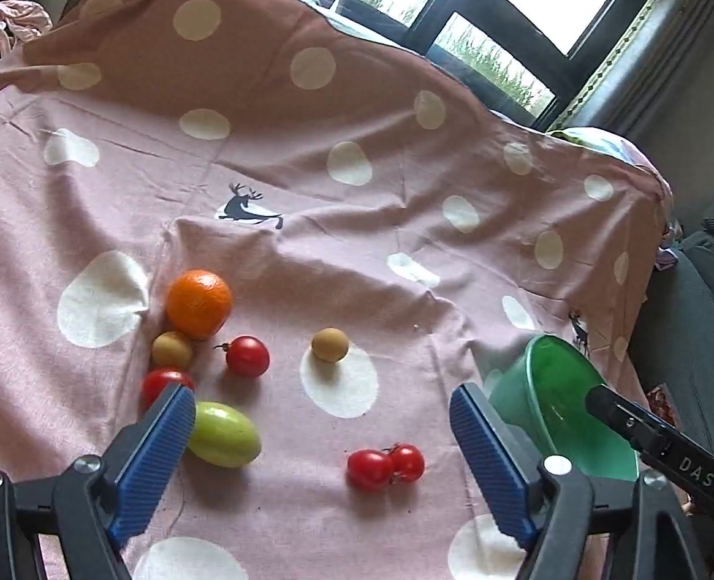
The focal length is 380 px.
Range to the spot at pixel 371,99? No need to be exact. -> about 51 cm
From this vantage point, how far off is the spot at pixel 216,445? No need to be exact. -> about 17 cm
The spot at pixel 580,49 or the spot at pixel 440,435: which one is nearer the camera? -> the spot at pixel 440,435
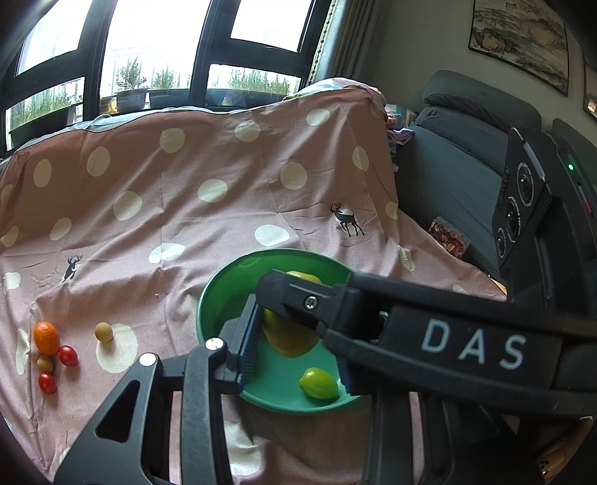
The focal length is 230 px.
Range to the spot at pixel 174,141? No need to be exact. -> about 45 cm
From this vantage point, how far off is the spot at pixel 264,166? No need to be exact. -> about 54 cm
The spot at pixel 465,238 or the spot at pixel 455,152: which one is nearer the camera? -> the spot at pixel 465,238
